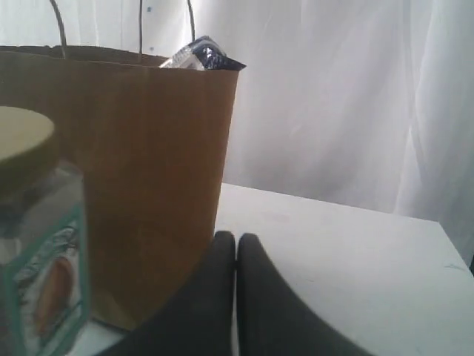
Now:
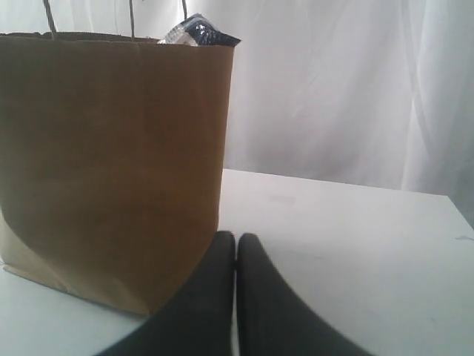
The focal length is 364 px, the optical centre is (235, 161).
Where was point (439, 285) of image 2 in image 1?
[427, 314]
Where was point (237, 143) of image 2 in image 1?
[235, 157]
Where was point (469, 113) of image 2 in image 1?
[464, 142]
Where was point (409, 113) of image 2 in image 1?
[405, 138]
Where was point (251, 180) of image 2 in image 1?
[247, 196]
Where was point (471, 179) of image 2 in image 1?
[462, 206]
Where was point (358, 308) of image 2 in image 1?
[347, 335]
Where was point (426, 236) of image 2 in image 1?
[417, 264]
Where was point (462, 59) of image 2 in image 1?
[459, 90]
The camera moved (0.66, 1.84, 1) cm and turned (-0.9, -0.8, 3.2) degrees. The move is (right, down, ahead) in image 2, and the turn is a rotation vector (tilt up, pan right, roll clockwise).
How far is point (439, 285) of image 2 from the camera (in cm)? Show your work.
Same point in image 1: (427, 314)
Lens distortion: small
Without the rotation = (427, 314) rotated by (0.9, 0.8, -3.2) degrees = (440, 297)
Disparity in y = 297 - 285 = 12 px
Pixels from centre = 297 - 161 = 136 px
Depth = (focal length · move down - pixels from centre · move ahead) / disparity = (364 · 1.84 - 136 · 1) / 12 = (669.76 - 136) / 12 = 533.76 / 12 = 44.5 cm
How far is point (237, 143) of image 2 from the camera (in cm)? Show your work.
Same point in image 1: (235, 157)
Lens distortion: small
Without the rotation = (235, 157) rotated by (0.9, 0.8, -3.2) degrees = (240, 151)
Disparity in y = 151 - 143 = 8 px, too small to triangulate
Depth by eye ≈ 84.7 cm
